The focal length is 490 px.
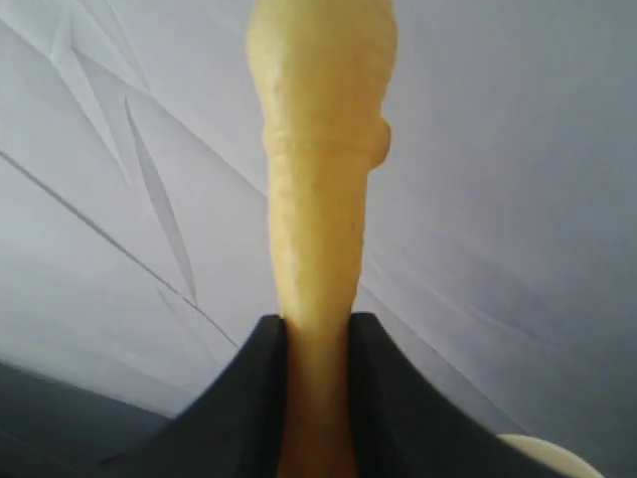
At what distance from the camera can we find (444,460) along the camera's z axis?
63mm

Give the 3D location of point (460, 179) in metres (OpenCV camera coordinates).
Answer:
(0.087, -0.036, 0.303)

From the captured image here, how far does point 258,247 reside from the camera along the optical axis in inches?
14.98

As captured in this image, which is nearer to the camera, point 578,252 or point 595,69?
point 595,69

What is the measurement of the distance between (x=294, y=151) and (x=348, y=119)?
0.56 inches

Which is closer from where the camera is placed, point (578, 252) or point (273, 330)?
point (273, 330)

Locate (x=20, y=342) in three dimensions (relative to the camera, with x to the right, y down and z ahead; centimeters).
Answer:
(-34.4, 11.9, 58.3)

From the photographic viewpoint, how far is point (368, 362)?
92mm

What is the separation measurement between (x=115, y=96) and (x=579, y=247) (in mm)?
311

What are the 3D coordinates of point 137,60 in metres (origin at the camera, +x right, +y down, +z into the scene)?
(-0.108, -0.107, 0.295)

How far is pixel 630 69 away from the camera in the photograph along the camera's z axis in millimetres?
236

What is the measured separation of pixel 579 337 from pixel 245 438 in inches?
14.79

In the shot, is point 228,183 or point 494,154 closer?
point 494,154

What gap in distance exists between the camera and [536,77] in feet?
0.82

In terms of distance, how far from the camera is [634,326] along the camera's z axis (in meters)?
0.36

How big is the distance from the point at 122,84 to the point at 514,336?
0.34 m

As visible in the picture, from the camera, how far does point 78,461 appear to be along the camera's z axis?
1263 millimetres

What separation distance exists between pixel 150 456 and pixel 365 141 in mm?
77

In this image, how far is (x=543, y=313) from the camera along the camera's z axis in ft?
1.22

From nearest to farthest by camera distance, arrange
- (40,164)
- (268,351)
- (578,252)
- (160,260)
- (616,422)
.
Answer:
1. (268,351)
2. (578,252)
3. (40,164)
4. (160,260)
5. (616,422)

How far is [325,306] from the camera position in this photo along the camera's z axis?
0.11m

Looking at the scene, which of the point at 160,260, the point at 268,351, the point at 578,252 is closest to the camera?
the point at 268,351

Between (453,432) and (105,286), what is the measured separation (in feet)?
1.43
